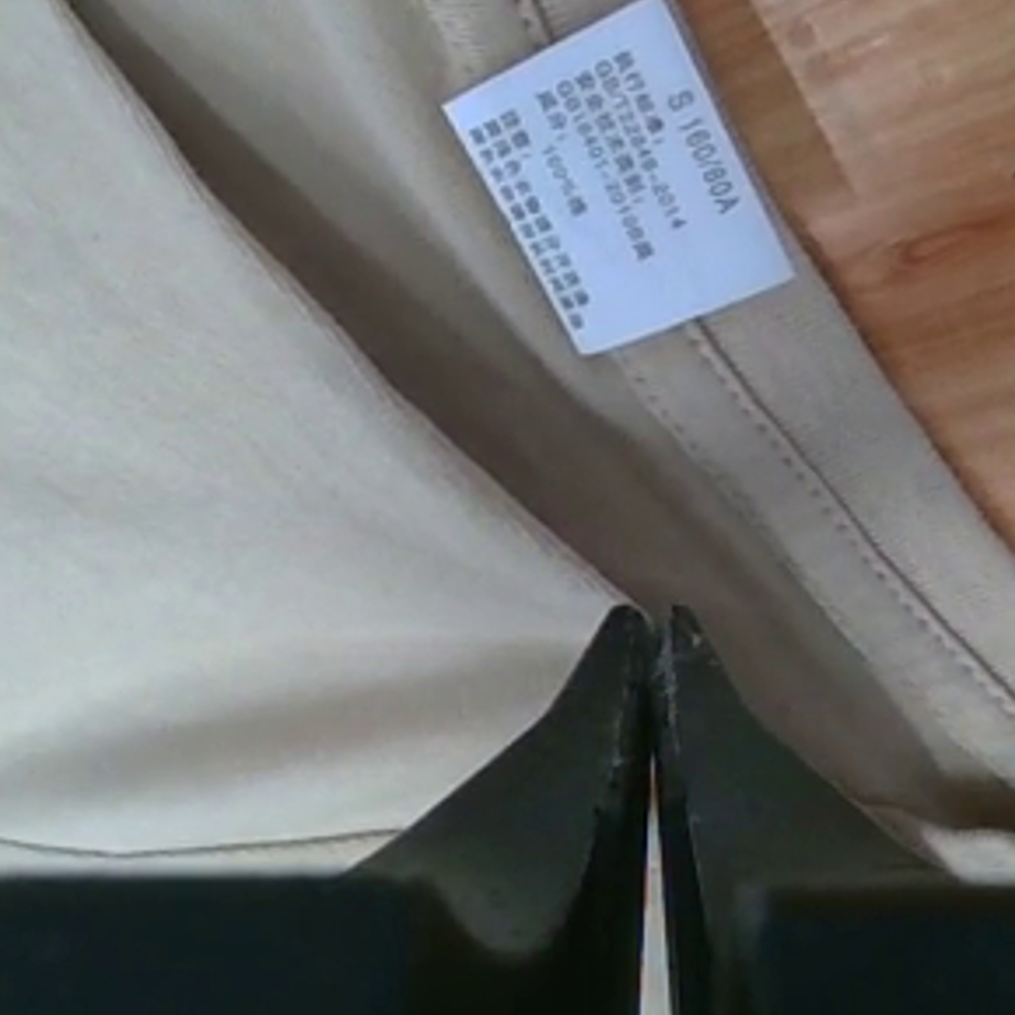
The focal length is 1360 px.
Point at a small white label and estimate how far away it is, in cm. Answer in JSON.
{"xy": [603, 152], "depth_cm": 14.1}
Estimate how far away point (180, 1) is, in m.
0.154
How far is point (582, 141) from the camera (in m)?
0.141
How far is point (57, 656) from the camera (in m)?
0.209
